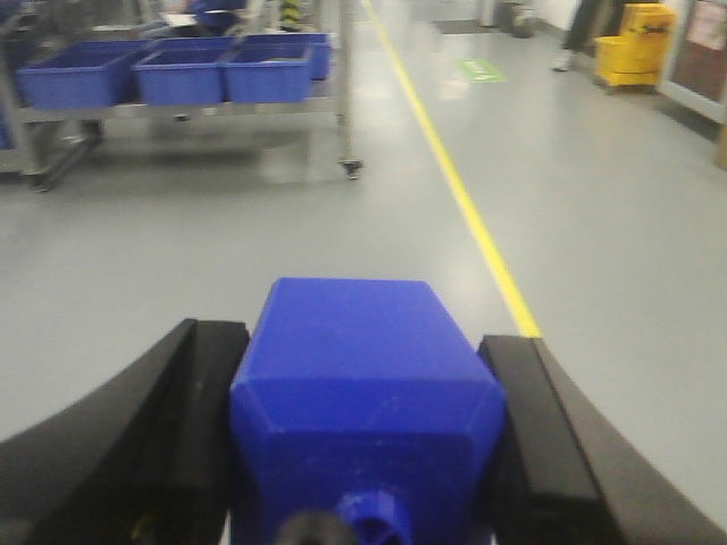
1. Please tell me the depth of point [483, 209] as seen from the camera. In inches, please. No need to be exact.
95
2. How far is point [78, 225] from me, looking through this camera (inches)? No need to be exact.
86
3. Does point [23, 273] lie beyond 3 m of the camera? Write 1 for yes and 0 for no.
0
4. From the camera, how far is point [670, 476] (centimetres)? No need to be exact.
122
